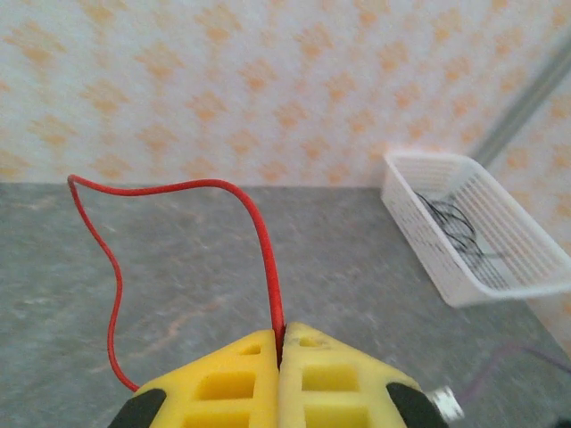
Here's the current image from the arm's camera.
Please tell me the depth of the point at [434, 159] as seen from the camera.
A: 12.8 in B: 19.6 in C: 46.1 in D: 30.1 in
D
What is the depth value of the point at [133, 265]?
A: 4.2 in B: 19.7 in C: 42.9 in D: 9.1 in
B
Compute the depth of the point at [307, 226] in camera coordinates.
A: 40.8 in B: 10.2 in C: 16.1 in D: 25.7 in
D
